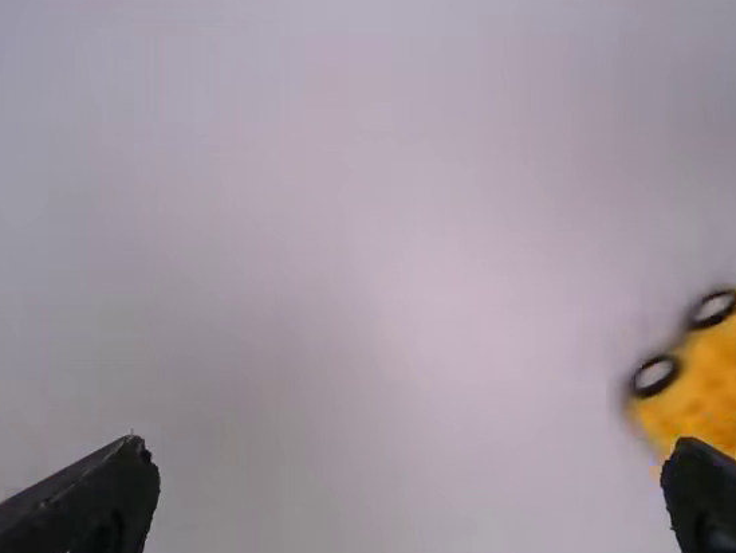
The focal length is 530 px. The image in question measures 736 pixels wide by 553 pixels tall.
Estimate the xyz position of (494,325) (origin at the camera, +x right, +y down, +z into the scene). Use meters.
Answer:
(0.064, 0.025, 0.261)

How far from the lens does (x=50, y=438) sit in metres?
0.243

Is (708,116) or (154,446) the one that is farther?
(708,116)

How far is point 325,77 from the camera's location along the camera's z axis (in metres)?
0.262

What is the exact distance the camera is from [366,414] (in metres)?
0.254

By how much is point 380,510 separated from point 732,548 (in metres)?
0.195

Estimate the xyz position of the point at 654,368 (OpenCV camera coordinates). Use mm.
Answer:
(146, 47, 256)

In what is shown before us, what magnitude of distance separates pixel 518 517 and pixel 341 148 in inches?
8.04

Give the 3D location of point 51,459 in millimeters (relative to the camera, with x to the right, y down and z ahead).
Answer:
(-142, 82, 242)

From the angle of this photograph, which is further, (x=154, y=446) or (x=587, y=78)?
(x=587, y=78)

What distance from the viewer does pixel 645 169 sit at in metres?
0.272

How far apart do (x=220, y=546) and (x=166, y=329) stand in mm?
104

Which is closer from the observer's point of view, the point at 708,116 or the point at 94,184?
the point at 94,184

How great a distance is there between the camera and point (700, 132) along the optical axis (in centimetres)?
27.6

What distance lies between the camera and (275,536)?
24.8 cm

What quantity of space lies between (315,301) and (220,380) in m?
0.058

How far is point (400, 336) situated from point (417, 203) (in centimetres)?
6.7

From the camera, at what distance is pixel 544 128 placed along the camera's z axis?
26.9 centimetres

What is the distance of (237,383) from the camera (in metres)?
0.250

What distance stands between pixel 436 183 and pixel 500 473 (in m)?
0.149

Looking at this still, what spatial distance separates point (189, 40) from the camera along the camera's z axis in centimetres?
25.8
